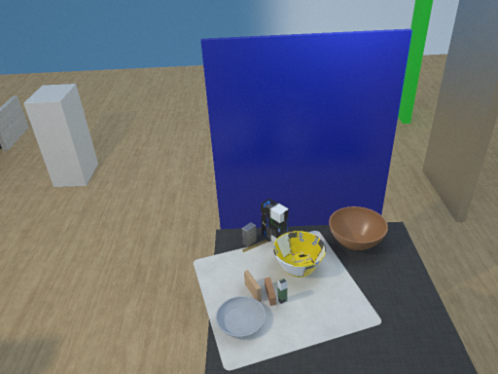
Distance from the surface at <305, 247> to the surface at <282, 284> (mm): 197 millimeters
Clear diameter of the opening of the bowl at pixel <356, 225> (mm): 155 millimeters
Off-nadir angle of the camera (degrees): 56°
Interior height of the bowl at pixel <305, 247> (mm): 59 millimeters
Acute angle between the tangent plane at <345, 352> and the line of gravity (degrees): 90°
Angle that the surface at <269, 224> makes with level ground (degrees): 90°
